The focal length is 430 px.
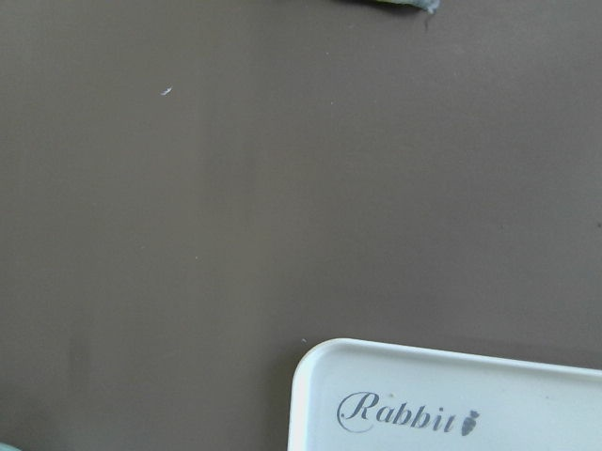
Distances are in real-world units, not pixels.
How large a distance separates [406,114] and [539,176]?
0.294ft

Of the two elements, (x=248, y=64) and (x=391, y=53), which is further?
(x=248, y=64)

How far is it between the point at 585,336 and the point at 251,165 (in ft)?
0.776

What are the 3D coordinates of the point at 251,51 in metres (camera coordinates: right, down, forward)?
(-0.036, -0.123, 0.310)

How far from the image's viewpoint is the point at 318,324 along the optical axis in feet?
0.964

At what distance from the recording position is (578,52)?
262 millimetres

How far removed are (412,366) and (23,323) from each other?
30.2 cm

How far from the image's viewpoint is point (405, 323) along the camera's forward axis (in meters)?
0.281

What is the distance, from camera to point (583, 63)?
0.262 meters

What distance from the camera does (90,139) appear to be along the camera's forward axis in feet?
1.108

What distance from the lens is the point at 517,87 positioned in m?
0.270

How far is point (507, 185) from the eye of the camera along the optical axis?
270 mm

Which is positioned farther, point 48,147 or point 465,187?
point 48,147

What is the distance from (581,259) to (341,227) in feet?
0.477

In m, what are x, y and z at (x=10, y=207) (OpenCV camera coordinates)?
(-0.237, -0.014, 0.353)

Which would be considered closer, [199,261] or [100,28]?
[199,261]

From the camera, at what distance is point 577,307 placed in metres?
0.259

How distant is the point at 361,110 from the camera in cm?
29.1

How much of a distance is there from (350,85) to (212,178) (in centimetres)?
11.7

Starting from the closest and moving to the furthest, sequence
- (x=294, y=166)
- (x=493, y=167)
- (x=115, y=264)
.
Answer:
(x=493, y=167) → (x=294, y=166) → (x=115, y=264)

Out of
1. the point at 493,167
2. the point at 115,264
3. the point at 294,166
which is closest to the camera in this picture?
the point at 493,167

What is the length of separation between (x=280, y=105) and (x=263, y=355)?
0.573 feet

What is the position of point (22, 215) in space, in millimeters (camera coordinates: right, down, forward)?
(-226, -7, 350)
